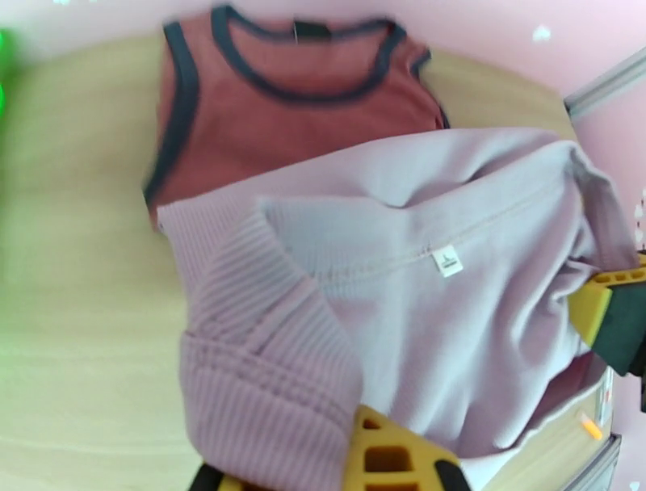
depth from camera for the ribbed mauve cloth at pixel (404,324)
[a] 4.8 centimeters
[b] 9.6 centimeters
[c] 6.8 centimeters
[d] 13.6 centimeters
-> [d]
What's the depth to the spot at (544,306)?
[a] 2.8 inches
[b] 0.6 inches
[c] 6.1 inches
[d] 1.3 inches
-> [c]
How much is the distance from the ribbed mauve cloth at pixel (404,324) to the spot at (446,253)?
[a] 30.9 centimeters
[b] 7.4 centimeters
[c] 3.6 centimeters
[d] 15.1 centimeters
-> [c]
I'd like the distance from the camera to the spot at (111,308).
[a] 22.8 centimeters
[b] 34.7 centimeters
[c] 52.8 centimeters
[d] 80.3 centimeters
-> [a]
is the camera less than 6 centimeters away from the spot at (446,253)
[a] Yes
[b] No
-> [b]
